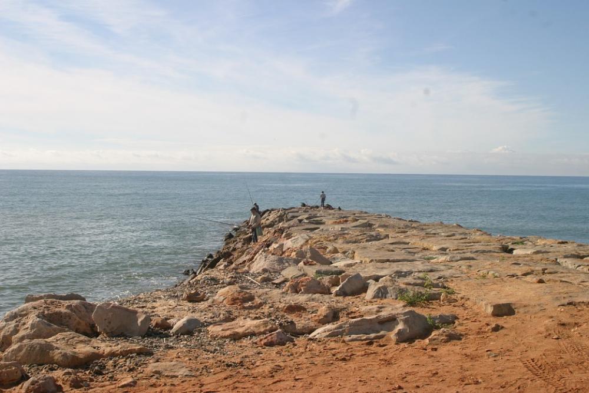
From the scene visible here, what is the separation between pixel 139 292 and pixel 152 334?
868cm

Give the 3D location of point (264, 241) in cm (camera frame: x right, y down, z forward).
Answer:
(-110, 164, 1888)

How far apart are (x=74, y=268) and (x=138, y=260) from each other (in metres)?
2.63

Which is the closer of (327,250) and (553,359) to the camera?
(553,359)

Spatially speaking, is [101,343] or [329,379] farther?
[101,343]

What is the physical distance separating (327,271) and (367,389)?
538 centimetres

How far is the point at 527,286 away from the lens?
7.99 meters

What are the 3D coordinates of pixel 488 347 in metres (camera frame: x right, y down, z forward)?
(2.14, 1.67, 5.77)

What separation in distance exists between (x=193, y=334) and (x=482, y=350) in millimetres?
3624

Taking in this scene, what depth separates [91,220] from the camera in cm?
3525

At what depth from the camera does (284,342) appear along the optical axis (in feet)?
21.0

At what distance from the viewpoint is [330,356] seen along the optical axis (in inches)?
233

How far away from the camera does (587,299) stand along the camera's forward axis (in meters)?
6.98

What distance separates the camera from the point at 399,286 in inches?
330

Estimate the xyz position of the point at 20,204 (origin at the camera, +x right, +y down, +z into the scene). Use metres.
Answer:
(-25.67, 0.72, 48.88)

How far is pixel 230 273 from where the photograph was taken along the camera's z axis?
12.1 meters

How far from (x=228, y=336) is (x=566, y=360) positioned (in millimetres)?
3888

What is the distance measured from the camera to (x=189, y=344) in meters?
6.56

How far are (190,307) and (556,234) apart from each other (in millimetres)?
31752

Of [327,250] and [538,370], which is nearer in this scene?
[538,370]

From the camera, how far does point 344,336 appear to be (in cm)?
647

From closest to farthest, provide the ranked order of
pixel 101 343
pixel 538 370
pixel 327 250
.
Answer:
pixel 538 370 < pixel 101 343 < pixel 327 250

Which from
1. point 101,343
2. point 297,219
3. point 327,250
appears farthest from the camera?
point 297,219
